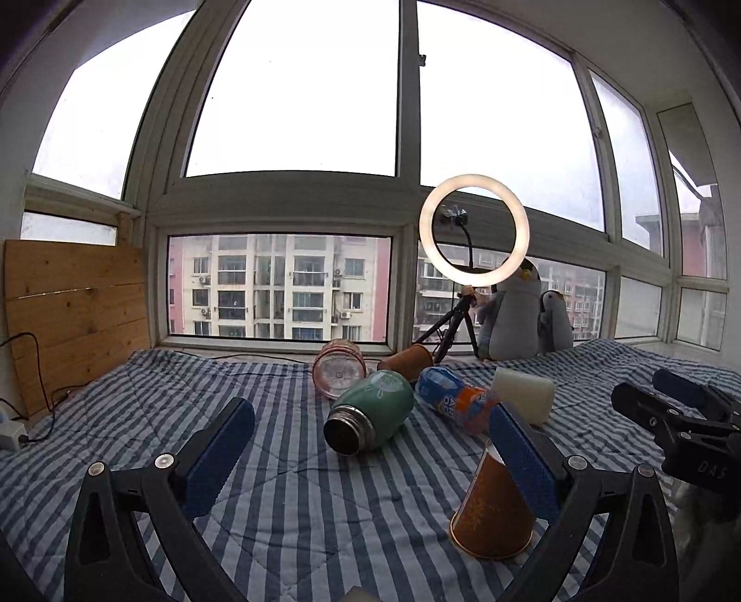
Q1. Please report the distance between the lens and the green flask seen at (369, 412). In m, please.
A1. 0.287

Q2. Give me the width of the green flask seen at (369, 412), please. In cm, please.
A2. 7.2

